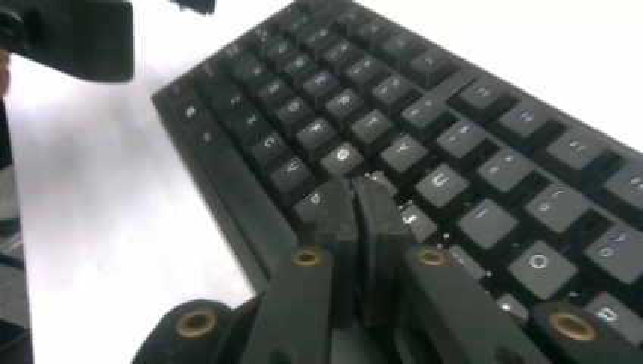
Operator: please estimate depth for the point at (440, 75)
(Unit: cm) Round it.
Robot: Maybe 14 cm.
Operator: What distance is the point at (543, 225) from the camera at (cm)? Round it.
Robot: It's about 10 cm away.
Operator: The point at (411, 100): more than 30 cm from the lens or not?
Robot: no
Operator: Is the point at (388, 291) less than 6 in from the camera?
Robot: yes
